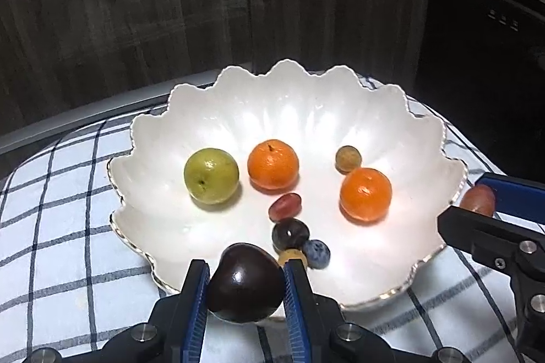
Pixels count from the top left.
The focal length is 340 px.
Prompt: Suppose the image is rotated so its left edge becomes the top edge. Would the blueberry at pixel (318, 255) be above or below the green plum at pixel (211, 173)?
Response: below

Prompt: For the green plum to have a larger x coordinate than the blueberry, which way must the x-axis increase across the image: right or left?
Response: left

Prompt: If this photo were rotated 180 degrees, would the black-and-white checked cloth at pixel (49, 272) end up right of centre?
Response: yes

